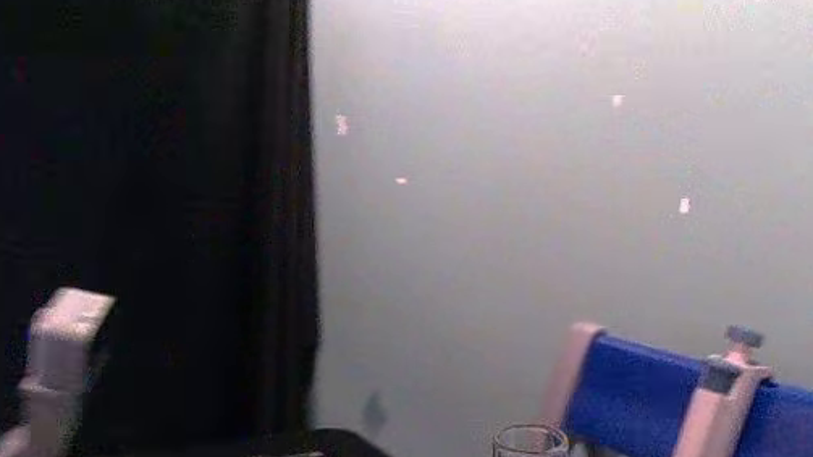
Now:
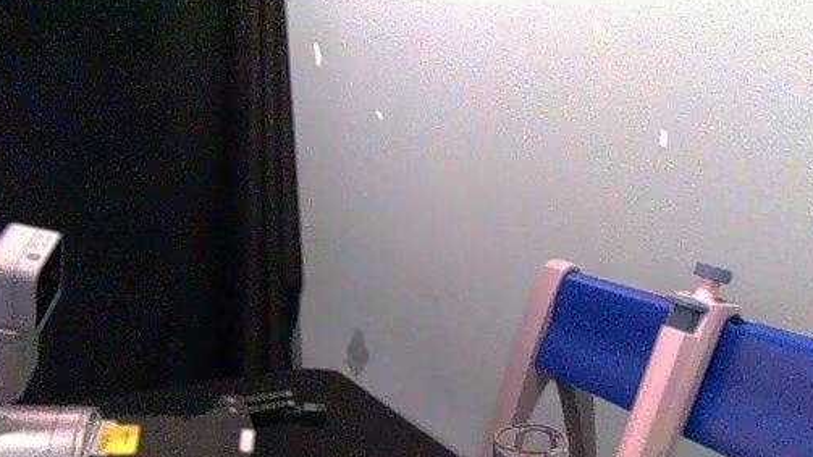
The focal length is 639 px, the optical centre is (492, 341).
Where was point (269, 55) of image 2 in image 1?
[299, 129]
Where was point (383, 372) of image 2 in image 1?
[401, 433]
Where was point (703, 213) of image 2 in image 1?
[727, 278]
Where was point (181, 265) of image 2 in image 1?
[209, 328]
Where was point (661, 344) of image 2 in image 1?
[696, 407]
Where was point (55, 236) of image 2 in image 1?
[111, 300]
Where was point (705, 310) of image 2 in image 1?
[739, 373]
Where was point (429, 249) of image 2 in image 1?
[453, 312]
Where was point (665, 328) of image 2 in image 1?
[699, 391]
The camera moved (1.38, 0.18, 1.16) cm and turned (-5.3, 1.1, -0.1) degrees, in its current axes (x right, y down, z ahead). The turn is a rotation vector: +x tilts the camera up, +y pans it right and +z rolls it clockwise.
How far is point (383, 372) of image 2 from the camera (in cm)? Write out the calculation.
Same point in image 1: (401, 433)
Lens distortion: small
Corrected for the turn = (401, 433) rotated by (5.3, -1.1, 0.1) degrees = (389, 373)
Disparity in x = 389 - 383 = 6 px, too small to triangulate
Depth by eye ≈ 85.9 cm
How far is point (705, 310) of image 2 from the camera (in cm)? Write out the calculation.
Same point in image 1: (739, 373)
Lens distortion: small
Corrected for the turn = (739, 373) rotated by (5.3, -1.1, 0.1) degrees = (725, 314)
Disparity in x = 725 - 705 = 20 px
Pixels from centre = 725 - 492 = 233 px
Depth = (focal length × move right - pixels from centre × move ahead) / disparity = (639 × 1.38 - 233 × 1.16) / 20 = (881.82 - 270.28) / 20 = 611.54 / 20 = 30.6 cm
